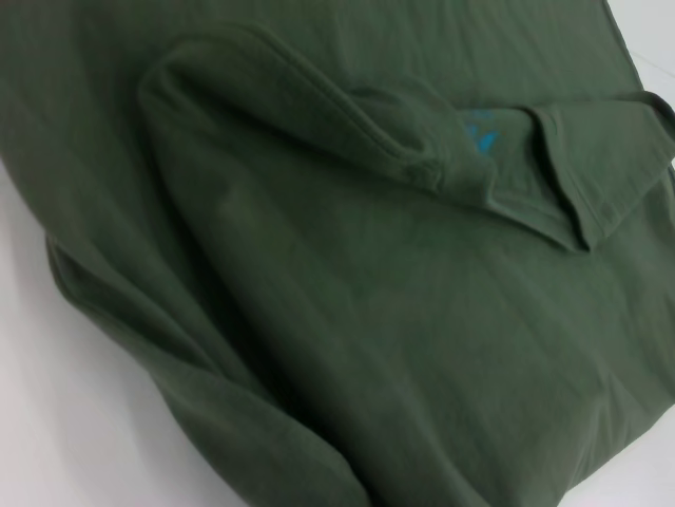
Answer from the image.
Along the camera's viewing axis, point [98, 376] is 183 mm out.
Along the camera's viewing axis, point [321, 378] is 219 mm out.
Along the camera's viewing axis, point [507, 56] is 390 mm out.
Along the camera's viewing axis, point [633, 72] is 521 mm out.
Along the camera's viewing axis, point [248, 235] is 215 mm out.
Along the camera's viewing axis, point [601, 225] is 397 mm out.
